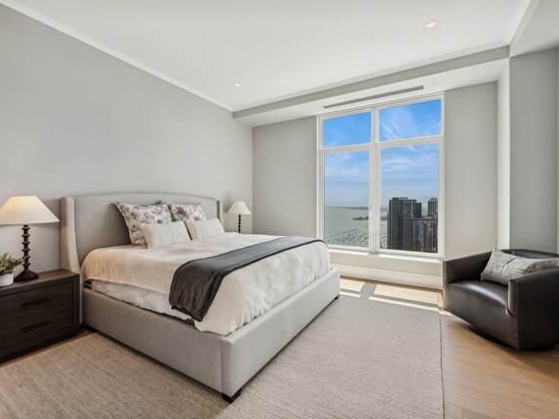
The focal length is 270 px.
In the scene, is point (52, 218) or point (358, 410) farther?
point (52, 218)

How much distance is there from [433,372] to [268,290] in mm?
1318

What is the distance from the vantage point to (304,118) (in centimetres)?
497

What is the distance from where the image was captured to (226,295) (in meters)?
1.71

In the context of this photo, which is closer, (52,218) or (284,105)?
(52,218)

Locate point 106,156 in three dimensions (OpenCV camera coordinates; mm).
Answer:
(-1984, -606, 3079)

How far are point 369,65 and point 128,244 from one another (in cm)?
369

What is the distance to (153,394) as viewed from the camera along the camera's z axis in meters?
1.69

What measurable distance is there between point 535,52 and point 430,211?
2.12 meters

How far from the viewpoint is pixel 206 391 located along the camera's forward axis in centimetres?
173

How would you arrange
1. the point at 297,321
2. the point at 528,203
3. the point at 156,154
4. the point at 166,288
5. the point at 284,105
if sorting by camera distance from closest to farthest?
1. the point at 166,288
2. the point at 297,321
3. the point at 528,203
4. the point at 156,154
5. the point at 284,105

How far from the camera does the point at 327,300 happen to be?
3.01m

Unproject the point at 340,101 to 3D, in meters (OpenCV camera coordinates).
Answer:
(0.95, -1.70, 4.19)

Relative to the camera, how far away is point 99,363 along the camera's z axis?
2.04 m

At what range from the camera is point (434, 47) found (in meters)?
3.00

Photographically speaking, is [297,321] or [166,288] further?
[297,321]

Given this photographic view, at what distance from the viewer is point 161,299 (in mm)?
2018

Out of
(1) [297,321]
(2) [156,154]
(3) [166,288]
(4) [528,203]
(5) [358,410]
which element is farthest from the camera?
(2) [156,154]

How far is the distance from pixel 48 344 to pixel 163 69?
3.27m

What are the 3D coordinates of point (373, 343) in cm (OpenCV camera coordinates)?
(82, 117, 232)

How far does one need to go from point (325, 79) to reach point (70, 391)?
4.16 m

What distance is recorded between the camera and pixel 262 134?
17.8 feet

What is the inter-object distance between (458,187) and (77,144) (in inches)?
187
